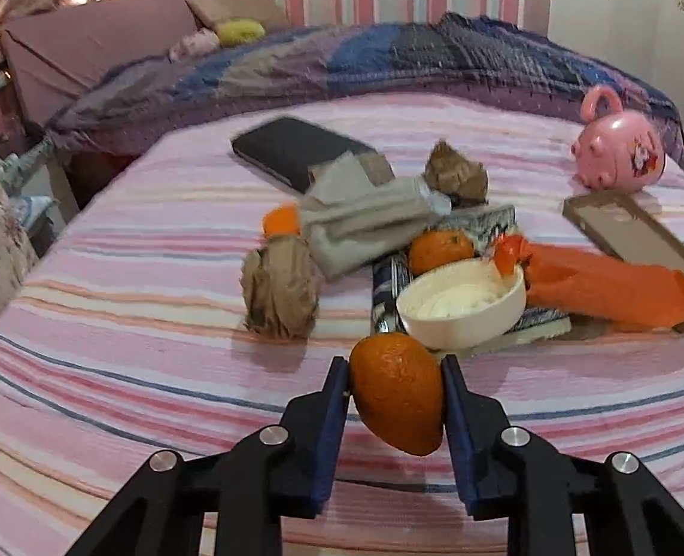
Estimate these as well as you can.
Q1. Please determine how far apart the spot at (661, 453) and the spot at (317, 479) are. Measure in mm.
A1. 156 mm.

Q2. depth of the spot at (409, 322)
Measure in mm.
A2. 156 mm.

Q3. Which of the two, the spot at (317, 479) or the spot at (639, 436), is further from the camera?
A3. The spot at (639, 436).

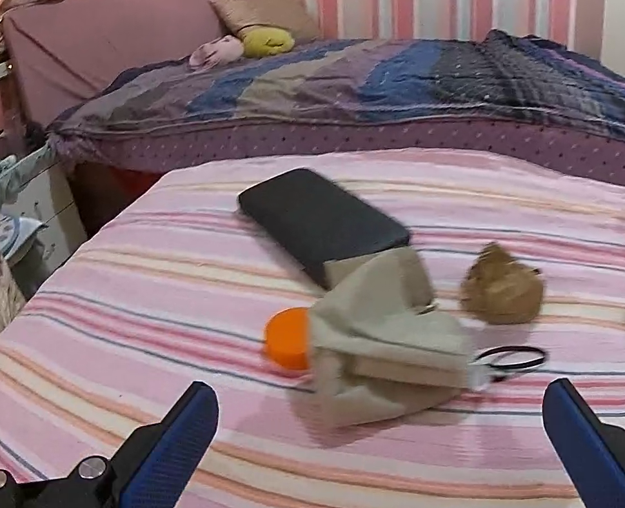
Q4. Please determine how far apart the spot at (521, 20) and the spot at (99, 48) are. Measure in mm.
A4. 2420 mm.

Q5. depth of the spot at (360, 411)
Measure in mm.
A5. 169 mm.

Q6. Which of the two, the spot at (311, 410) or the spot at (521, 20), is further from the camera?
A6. The spot at (521, 20).

